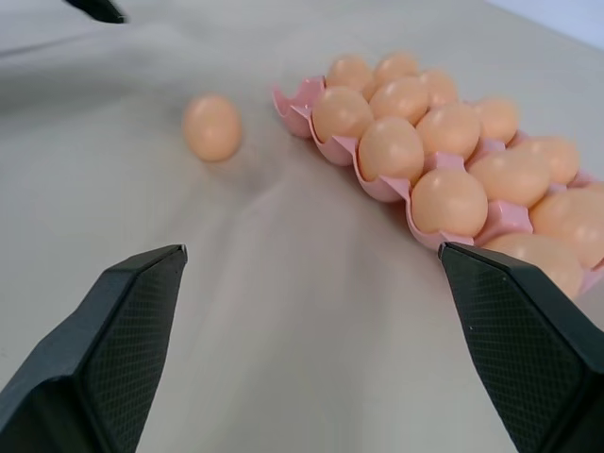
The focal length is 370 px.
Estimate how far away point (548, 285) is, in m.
0.070
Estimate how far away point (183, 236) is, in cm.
20.7
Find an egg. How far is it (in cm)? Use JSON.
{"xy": [212, 125], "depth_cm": 23.1}
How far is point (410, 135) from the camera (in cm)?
20.8
